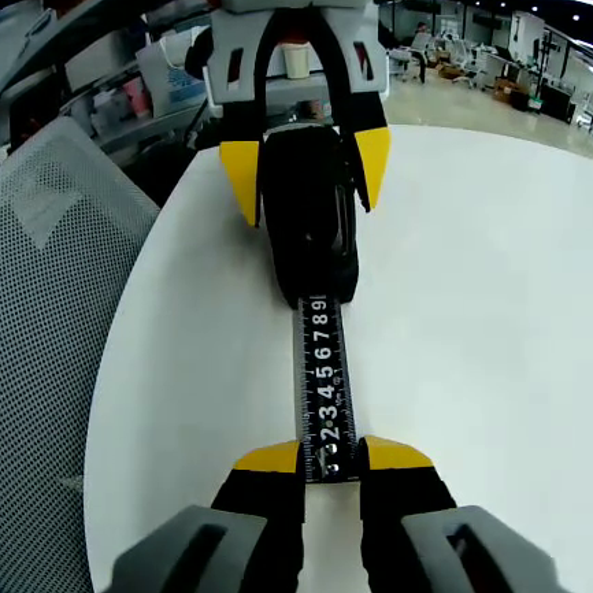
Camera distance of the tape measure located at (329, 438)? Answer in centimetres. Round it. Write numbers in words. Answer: twelve centimetres
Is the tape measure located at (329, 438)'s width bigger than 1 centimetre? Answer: yes
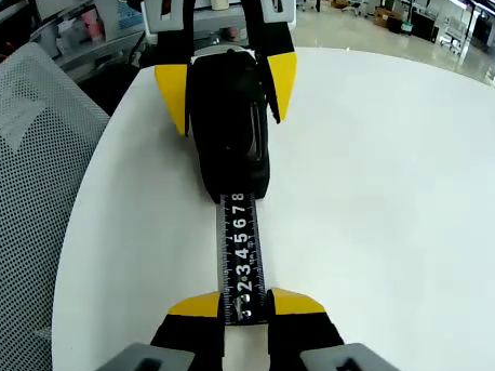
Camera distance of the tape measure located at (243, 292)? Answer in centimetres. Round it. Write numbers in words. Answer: twelve centimetres
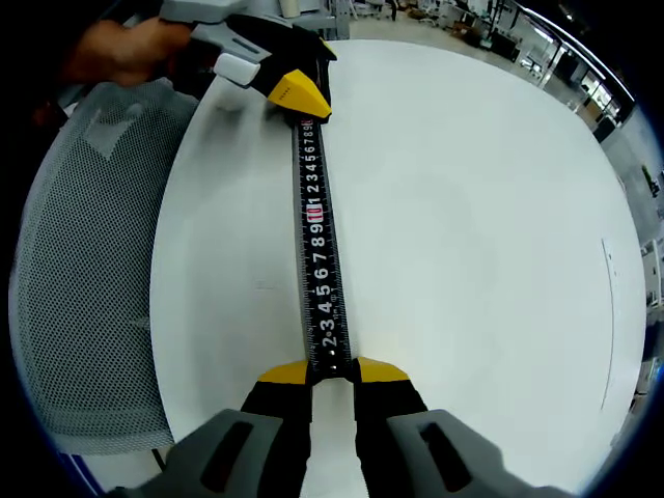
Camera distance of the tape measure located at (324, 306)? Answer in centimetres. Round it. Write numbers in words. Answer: twelve centimetres
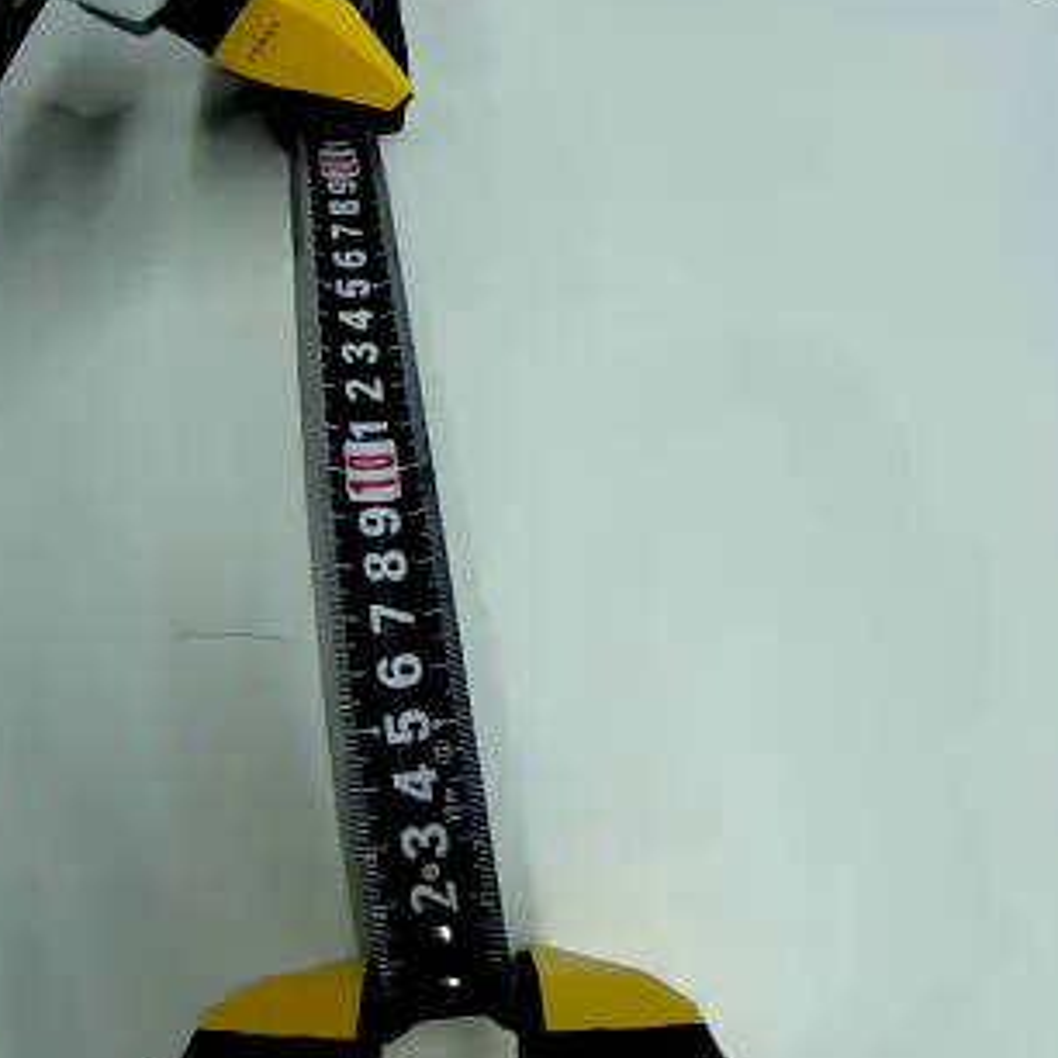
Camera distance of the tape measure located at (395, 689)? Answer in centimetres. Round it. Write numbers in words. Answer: twelve centimetres
